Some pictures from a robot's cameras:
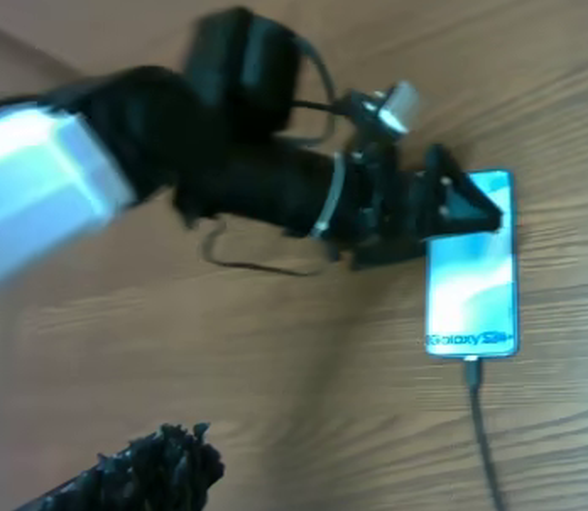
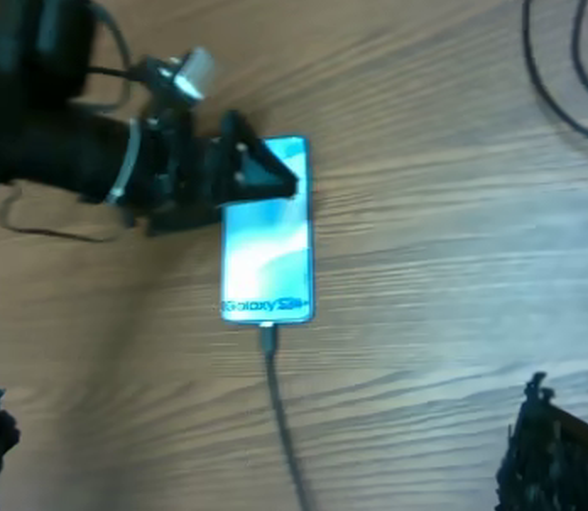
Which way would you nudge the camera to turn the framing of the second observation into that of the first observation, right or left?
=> left
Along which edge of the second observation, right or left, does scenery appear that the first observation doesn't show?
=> right
